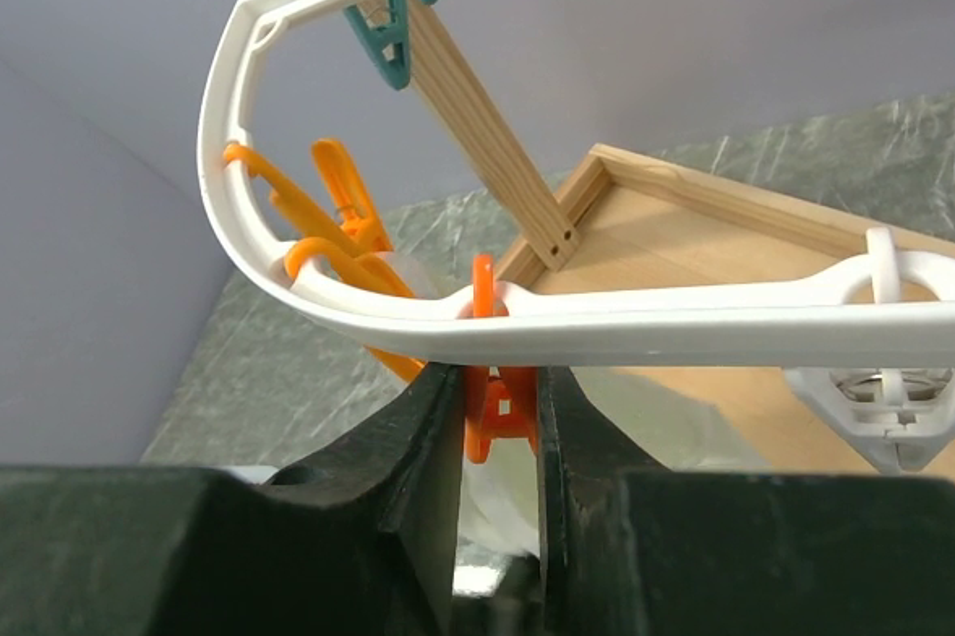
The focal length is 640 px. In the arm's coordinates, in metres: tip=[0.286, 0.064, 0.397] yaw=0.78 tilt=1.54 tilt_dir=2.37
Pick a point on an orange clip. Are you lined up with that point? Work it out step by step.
Orange clip: pixel (514, 388)
Where the gripper would land if lowered vertically: (791, 626)
Offset right in the image ≈ 0.017 m, ignoring height (the point only appears left of the landing spot because of the viewpoint)
Offset up in the image ≈ -0.024 m, ignoring height (the point only appears above the landing spot because of the viewpoint)
Image right, in the arm's axes = (cos(yaw), sin(yaw)) = (cos(0.78), sin(0.78)) = (0.711, 0.703)
Image up, in the arm's axes = (-sin(yaw), cos(yaw)) = (-0.703, 0.711)
Move = offset right × image right + offset up × image up = 0.017 × (0.711, 0.703) + (-0.024) × (-0.703, 0.711) = (0.029, -0.005) m
New position = tip + move = (0.286, 0.064) + (0.029, -0.005) = (0.315, 0.059) m
Distance to move = √(0.029² + (-0.005)²) = 0.029 m
Lined up (within 0.02 m)? 0.029 ≥ 0.02, so no
